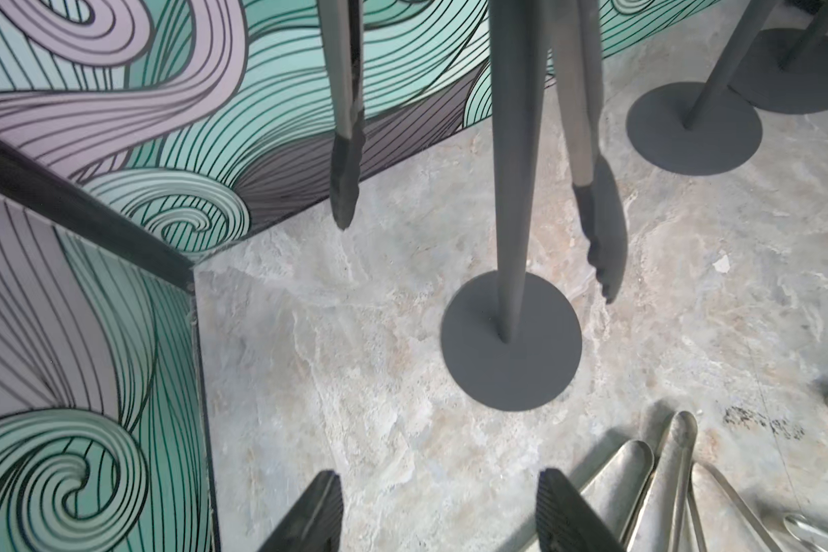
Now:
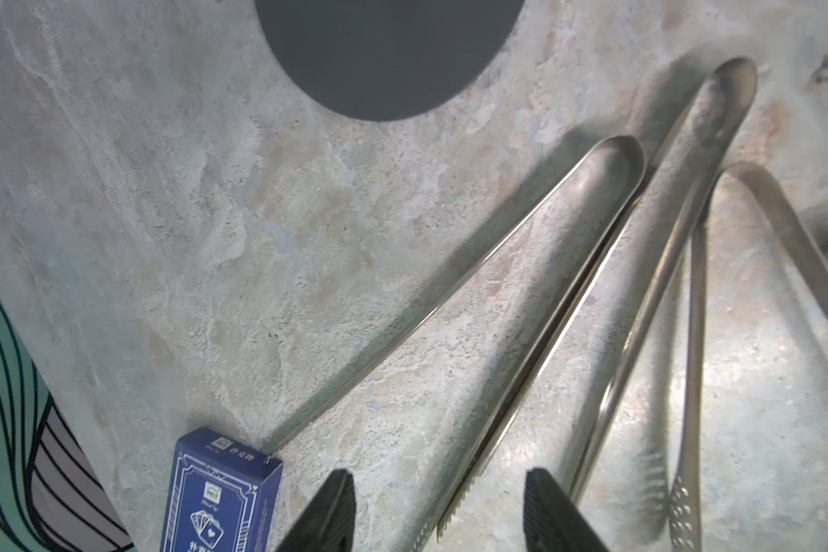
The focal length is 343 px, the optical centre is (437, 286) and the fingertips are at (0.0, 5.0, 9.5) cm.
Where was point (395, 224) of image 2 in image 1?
[512, 471]
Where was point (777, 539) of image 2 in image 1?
out of view
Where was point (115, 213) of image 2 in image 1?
[328, 443]
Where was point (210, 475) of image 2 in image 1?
out of view
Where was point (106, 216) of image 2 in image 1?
[320, 444]
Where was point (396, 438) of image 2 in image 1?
out of view
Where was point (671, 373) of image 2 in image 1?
out of view
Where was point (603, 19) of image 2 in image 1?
[617, 378]
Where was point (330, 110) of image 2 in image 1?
[476, 401]
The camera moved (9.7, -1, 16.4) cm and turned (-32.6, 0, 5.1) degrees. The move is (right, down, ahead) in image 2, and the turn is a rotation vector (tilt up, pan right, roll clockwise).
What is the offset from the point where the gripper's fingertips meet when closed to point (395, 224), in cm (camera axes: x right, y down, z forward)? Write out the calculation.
Same point in image 1: (512, 471)
Lens distortion: small
With the camera's turn undone = (512, 471) rotated by (32.6, 0, -5.1) degrees = (510, 254)
Disparity in x = 510 − 395 = 115 px
Pixels from centre = 510 − 437 = 73 px
Depth = (focal length × move right − pixels from centre × move ahead) / disparity = (343 × 9.7 − 73 × 16.4) / 115 = (3327.1 − 1197.2) / 115 = 2129.9 / 115 = 18.5 cm
Right of the camera ≈ -2.2 cm
Down from the camera ≈ -3.1 cm
From the fingertips = (right, down, depth) − fingertips = (-2.2, -3.1, 18.5) − (0.0, 5.0, 9.5) = (-2.2, -8.1, 9.0) cm
Between the fingers? no
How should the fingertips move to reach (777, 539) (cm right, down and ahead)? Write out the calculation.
Same point in image 1: out of view, so can't triangulate
Depth by eye ≈ 16.6 cm
Right of the camera ≈ 16.6 cm
Down from the camera ≈ 11.5 cm
From the fingertips = (right, down, depth) − fingertips = (16.6, 11.5, 16.6) − (0.0, 5.0, 9.5) = (16.6, 6.5, 7.1) cm
Between the fingers? no
